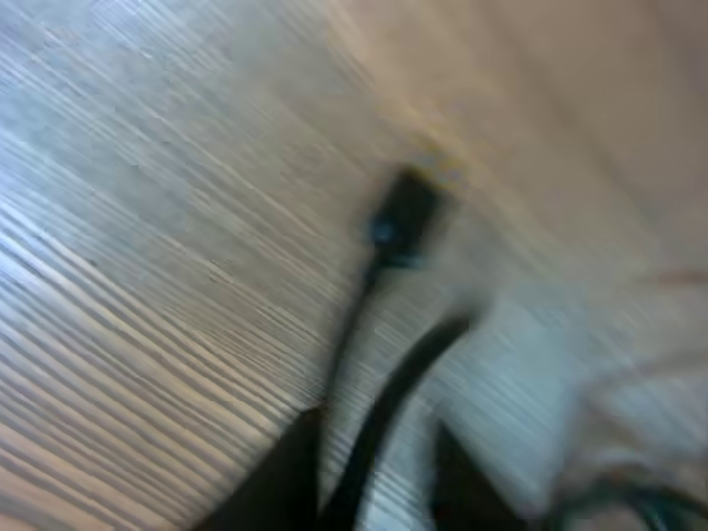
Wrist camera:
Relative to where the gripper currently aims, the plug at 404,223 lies 1.3 cm to the right and 0.0 cm up.
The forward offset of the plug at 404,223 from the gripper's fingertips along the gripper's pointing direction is 11.8 cm.
